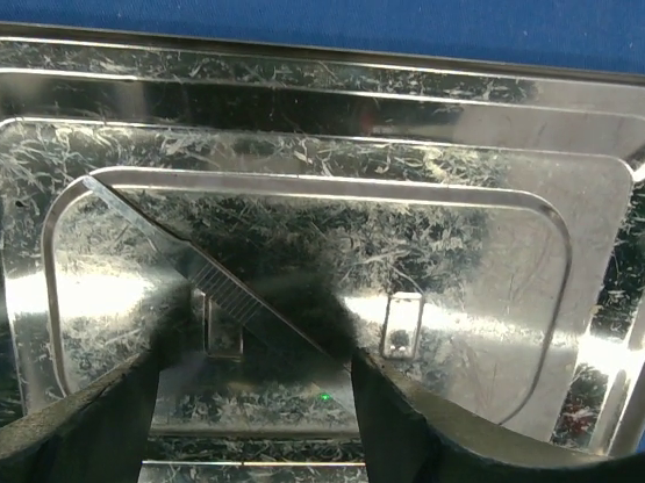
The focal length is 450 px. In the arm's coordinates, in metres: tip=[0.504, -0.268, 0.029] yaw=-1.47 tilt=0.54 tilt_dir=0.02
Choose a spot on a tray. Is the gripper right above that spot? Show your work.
Tray: pixel (437, 214)
Going straight down, the gripper lands at: (255, 351)
Offset right in the image ~ 0.057 m
Offset up in the image ~ 0.047 m
Image right, in the arm's axes = (cos(yaw), sin(yaw)) = (cos(-1.47), sin(-1.47)) = (0.101, -0.995)
Image up, in the arm's axes = (-sin(yaw), cos(yaw)) = (0.995, 0.101)
Move = offset right * image right + offset up * image up = 0.057 * (0.101, -0.995) + 0.047 * (0.995, 0.101) = (0.053, -0.052) m
Goal = tip + move = (0.504, -0.268) + (0.053, -0.052) = (0.557, -0.320) m
Length of the move = sqrt(0.053**2 + (-0.052)**2) = 0.074 m
Lined up (within 0.02 m)? 0.074 >= 0.02, so no
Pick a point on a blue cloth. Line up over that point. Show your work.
Blue cloth: pixel (583, 34)
Going straight down, the gripper lands at: (255, 351)
Offset right in the image ~ 0.094 m
Offset up in the image ~ 0.097 m
Image right, in the arm's axes = (cos(yaw), sin(yaw)) = (cos(-1.47), sin(-1.47)) = (0.101, -0.995)
Image up, in the arm's axes = (-sin(yaw), cos(yaw)) = (0.995, 0.101)
Move = offset right * image right + offset up * image up = 0.094 * (0.101, -0.995) + 0.097 * (0.995, 0.101) = (0.106, -0.084) m
Goal = tip + move = (0.504, -0.268) + (0.106, -0.084) = (0.610, -0.352) m
Length of the move = sqrt(0.106**2 + (-0.084)**2) = 0.135 m
Lined up to begin with (within 0.02 m)? 0.135 >= 0.02, so no
